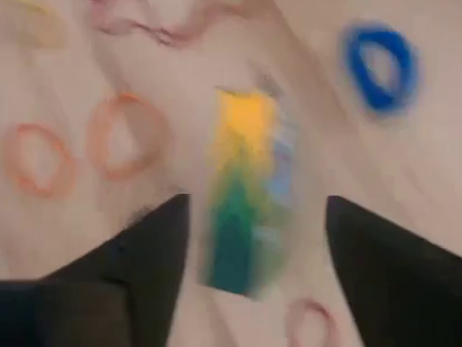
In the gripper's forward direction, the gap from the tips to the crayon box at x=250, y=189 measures 0.047 metres.
